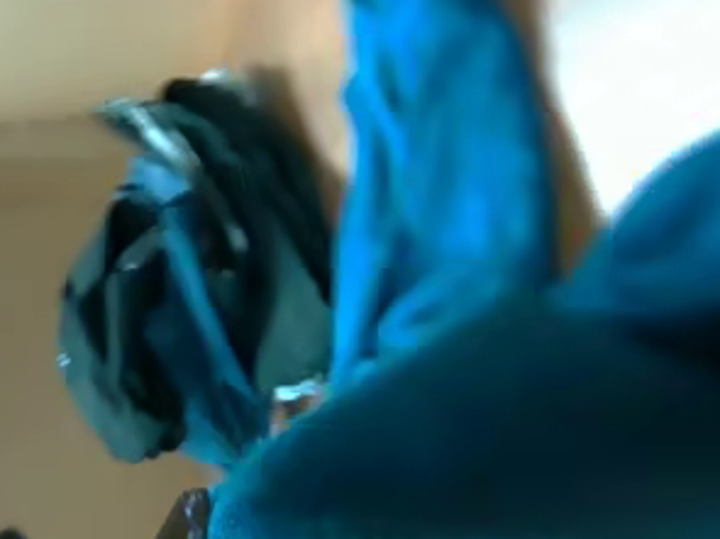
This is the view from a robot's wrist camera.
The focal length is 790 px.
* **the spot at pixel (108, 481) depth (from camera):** 98.9 cm
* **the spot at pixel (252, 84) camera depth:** 68.5 cm
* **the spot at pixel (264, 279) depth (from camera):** 55.8 cm
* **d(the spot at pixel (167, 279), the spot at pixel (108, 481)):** 51.4 cm
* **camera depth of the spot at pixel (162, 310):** 58.5 cm
